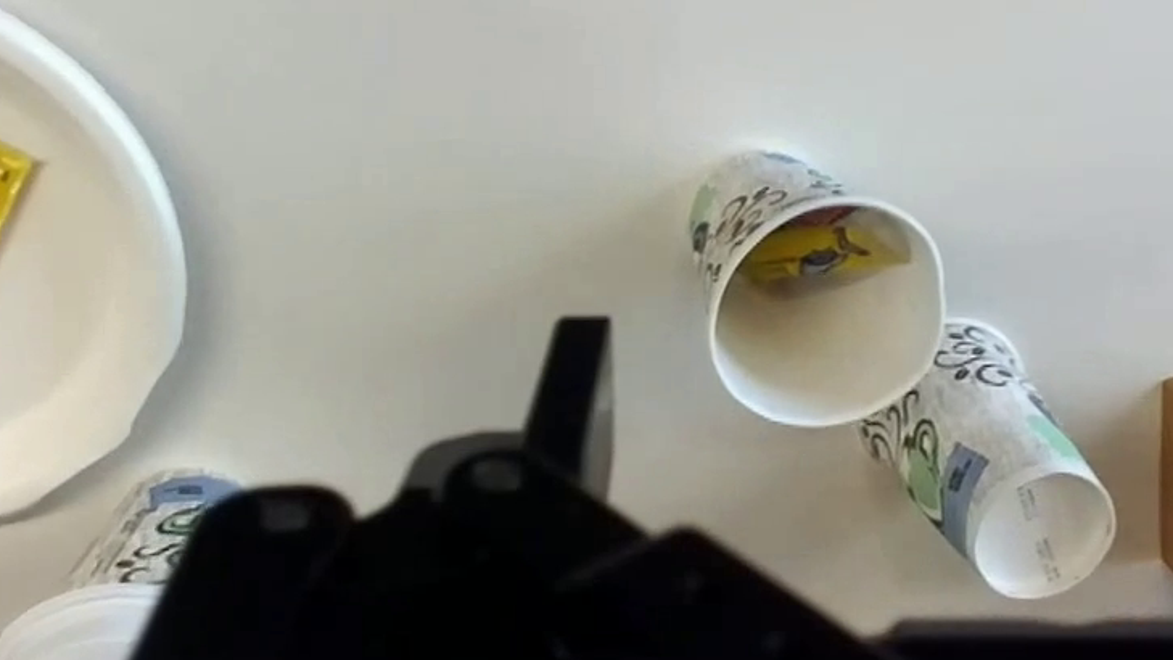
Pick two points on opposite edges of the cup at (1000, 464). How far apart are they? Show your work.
Actual size ≈ 6.6 cm
Edge pixels: (933, 523), (1053, 418)
Size in the image = √((1053 − 933)² + (523 − 418)²) = 159 px
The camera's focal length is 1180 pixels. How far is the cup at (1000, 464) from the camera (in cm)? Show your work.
Distance from the camera = focal length × actual size ÷ size in the image = 1180 × 6.6 ÷ 159 = 49.0 cm
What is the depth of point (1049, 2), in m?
0.51
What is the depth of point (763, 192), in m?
0.44
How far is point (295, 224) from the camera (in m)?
0.48
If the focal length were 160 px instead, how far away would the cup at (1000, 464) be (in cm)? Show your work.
Distance from the camera = focal length × actual size ÷ size in the image = 160 × 6.6 ÷ 159 = 6.6 cm
